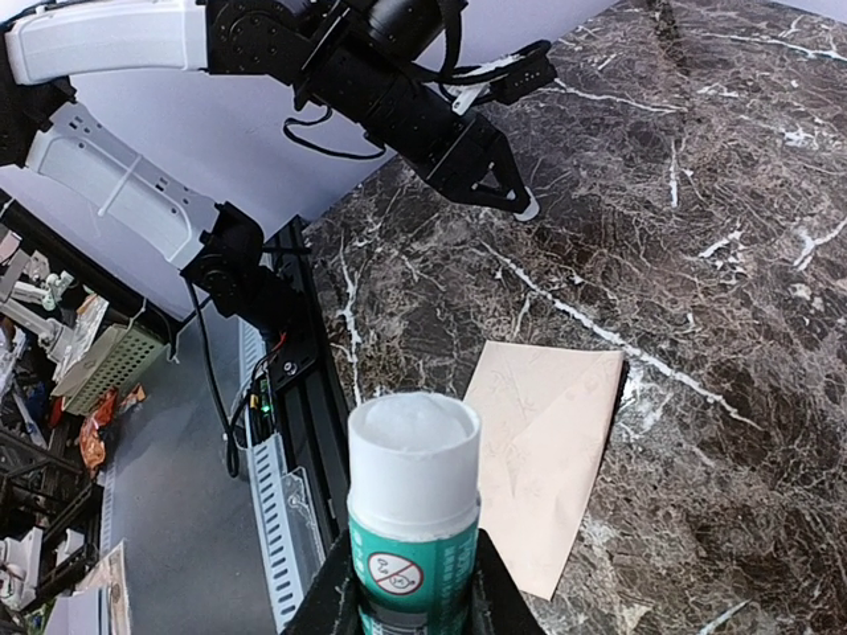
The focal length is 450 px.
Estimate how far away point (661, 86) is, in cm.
38.5
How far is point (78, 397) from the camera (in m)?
0.67
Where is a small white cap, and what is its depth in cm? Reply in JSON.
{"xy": [413, 439], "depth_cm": 6.4}
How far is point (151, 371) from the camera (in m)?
0.69
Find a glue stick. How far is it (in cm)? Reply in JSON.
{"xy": [413, 502], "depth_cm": 6.3}
